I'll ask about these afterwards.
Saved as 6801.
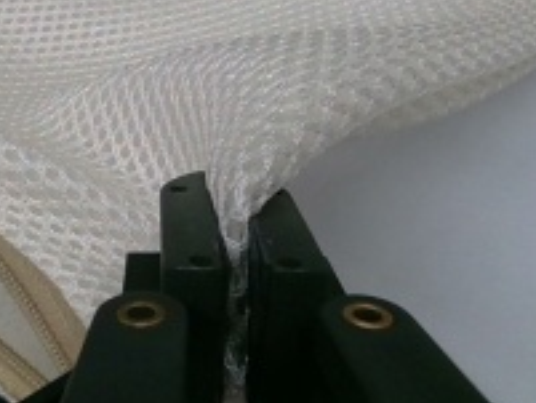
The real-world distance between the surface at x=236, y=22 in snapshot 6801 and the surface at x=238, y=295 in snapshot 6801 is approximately 0.125 m.
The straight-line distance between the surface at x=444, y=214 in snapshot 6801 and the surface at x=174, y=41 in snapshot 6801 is 0.098 m.
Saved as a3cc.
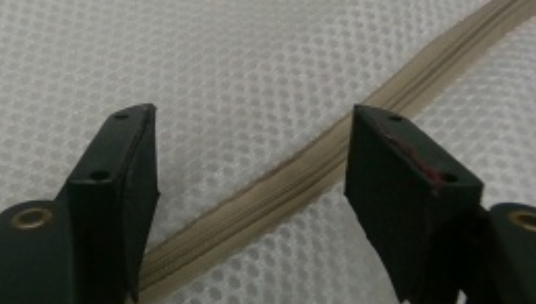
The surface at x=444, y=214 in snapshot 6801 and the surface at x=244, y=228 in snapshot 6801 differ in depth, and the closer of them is the surface at x=244, y=228 in snapshot 6801.
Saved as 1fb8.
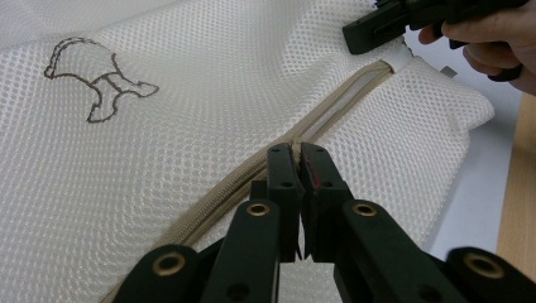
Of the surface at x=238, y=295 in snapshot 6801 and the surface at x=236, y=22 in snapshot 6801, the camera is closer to the surface at x=238, y=295 in snapshot 6801.
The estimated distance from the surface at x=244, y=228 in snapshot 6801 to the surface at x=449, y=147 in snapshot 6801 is 0.110 m.
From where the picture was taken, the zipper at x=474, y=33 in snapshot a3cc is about 0.170 m away.
